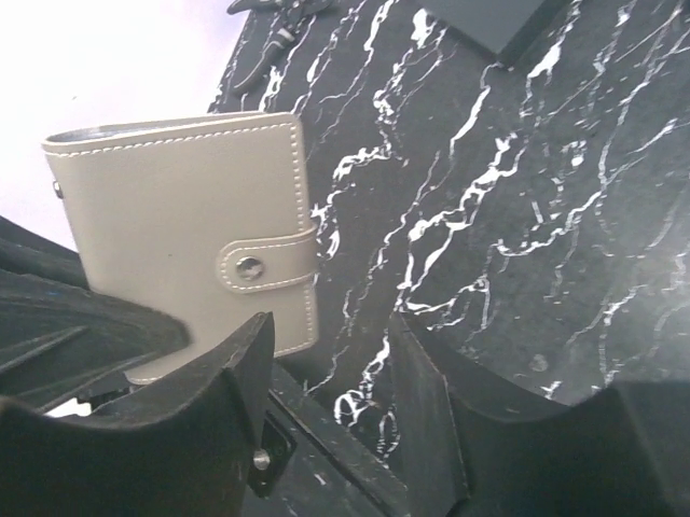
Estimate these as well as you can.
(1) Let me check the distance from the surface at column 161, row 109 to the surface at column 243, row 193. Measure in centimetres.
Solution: 52.6 centimetres
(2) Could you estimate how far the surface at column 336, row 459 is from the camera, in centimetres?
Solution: 41.6 centimetres
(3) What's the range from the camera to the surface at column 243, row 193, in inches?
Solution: 6.3 inches
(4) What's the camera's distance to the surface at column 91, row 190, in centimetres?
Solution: 14.3 centimetres
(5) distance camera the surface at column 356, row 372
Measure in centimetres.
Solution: 41.6 centimetres
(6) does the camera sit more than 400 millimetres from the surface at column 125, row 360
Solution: no
